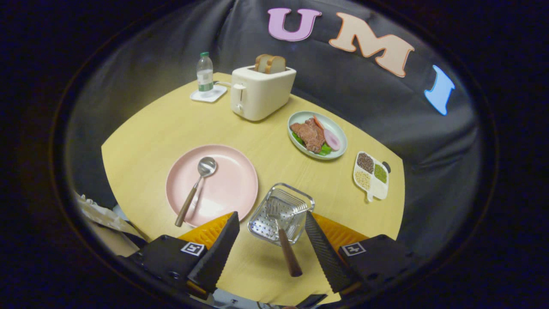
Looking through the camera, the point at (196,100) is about 0.450 m away.
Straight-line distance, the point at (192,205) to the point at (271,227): 0.175 m.
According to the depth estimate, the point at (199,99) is 0.451 m from the camera.
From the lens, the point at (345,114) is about 0.563 m away.
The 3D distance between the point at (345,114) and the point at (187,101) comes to 0.698 m.
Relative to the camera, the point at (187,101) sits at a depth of 0.448 m.
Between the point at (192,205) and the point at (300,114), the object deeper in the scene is the point at (300,114).
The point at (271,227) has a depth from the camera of 0.242 m.
